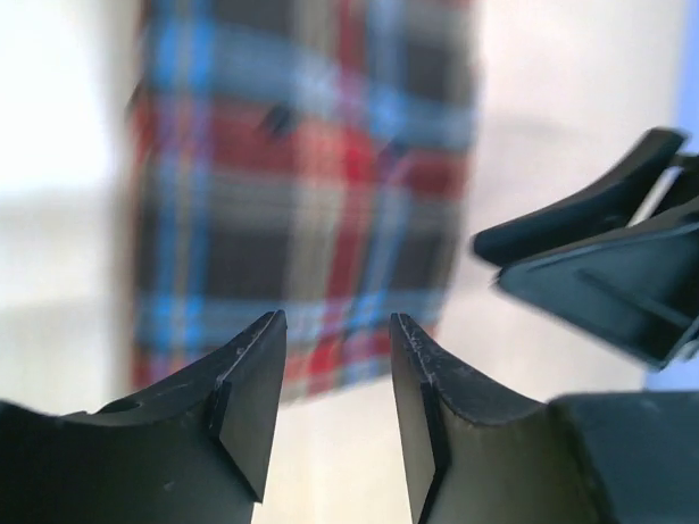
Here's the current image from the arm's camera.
- the point at x=409, y=115 distance from lens: 28.3 centimetres.
- the point at x=419, y=466 depth: 8.0 centimetres.
- measured distance the point at x=71, y=317 to the point at x=465, y=63: 28.9 centimetres.
- Euclidean distance the point at x=419, y=466 to the point at x=409, y=115: 24.3 centimetres.
- the point at x=158, y=445 to the point at x=52, y=333 straight line: 20.3 centimetres.
